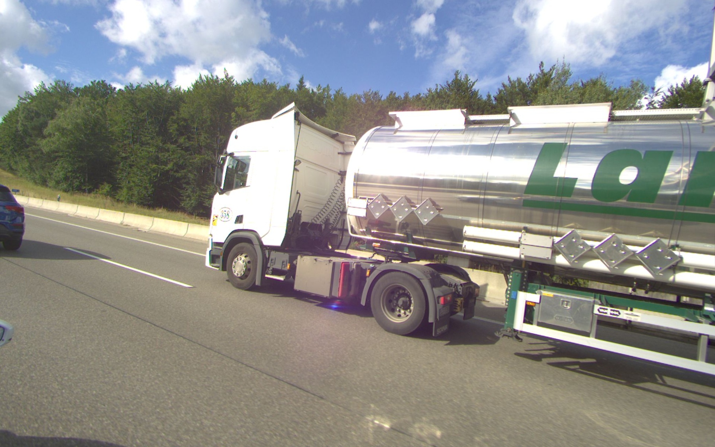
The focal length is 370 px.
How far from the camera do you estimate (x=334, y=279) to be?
21.8 ft

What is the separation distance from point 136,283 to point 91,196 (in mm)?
65927

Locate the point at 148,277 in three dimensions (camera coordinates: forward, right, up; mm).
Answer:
(7880, -4518, -901)

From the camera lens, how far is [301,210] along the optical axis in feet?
23.3

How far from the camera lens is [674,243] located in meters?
4.35

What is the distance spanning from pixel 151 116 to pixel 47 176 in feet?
88.2

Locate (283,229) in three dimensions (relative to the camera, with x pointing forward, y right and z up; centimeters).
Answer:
(726, -149, 8)

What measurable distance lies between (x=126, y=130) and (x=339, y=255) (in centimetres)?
6832

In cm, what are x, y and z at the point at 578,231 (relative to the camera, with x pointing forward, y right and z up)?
(486, 290, 2)

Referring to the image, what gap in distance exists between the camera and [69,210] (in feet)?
93.3

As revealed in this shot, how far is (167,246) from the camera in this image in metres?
14.9

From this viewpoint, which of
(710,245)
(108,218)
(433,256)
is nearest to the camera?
(710,245)

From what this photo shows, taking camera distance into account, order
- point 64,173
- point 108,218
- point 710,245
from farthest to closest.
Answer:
point 64,173
point 108,218
point 710,245

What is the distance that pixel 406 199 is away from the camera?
607cm

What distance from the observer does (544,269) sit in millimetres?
5451

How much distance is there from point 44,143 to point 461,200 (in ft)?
254

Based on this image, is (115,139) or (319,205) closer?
(319,205)

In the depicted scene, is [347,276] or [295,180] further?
[295,180]

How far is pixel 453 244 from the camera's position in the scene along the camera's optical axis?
5794mm

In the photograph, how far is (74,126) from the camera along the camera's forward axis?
62770 millimetres

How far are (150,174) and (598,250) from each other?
65323 mm

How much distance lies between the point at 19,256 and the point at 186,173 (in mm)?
51739

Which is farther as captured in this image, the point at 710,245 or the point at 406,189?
the point at 406,189
